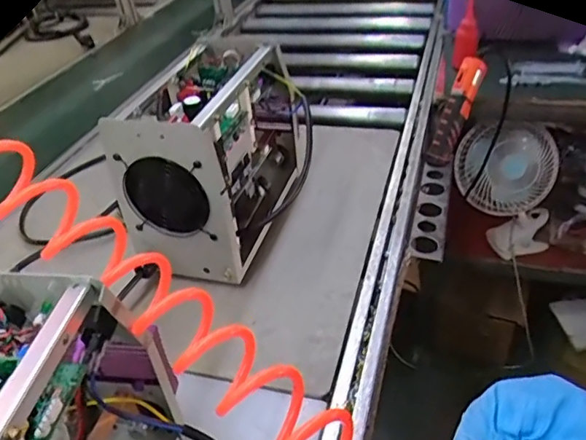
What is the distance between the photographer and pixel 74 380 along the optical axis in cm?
38.0

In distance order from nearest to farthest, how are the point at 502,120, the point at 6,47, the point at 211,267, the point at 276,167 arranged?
the point at 211,267 < the point at 276,167 < the point at 502,120 < the point at 6,47

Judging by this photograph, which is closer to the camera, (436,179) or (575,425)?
(575,425)

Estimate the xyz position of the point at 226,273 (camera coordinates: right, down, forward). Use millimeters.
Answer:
(-88, 71, 699)

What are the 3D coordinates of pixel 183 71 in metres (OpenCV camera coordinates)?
(-0.153, -0.207, 0.739)

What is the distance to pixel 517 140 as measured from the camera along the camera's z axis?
3.784 ft

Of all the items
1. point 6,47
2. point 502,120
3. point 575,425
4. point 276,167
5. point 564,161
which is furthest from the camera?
point 6,47

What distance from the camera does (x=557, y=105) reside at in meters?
0.958

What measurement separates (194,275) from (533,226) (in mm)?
858

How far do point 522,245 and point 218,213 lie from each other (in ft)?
2.934

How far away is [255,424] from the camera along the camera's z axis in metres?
0.557

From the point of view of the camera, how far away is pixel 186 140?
1.927 ft

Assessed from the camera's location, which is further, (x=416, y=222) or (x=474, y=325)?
(x=474, y=325)

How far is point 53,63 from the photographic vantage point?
5.674 ft

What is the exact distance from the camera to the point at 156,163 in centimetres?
62.2

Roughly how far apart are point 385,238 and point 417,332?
2.476ft

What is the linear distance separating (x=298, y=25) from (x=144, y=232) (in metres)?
1.528

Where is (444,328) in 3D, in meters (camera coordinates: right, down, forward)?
(0.407, 0.290, 1.419)

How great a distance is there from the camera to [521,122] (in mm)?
1070

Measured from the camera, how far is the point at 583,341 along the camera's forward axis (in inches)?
48.73

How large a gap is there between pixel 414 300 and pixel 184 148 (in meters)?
0.972

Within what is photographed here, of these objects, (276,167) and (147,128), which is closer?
(147,128)

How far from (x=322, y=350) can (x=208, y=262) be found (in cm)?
19.1
